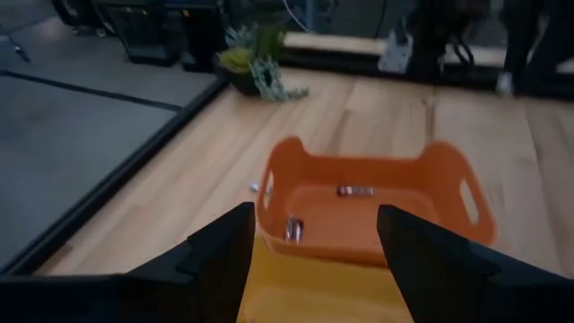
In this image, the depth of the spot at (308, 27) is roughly 2.65 m.
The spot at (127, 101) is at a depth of 2.23 m.
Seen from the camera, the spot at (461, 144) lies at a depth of 0.42 m.
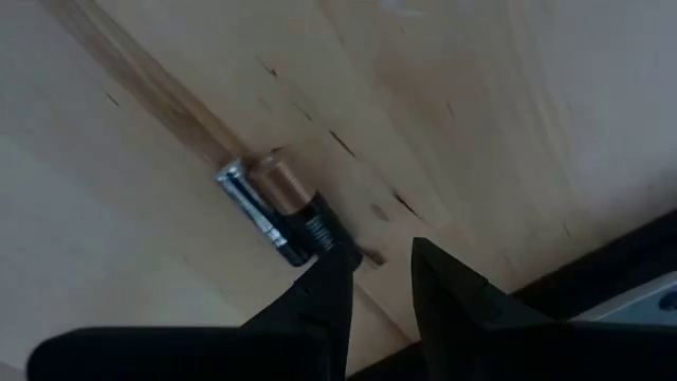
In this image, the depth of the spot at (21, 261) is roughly 0.12 m.
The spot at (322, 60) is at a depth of 0.10 m.
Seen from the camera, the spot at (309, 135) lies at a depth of 0.11 m.
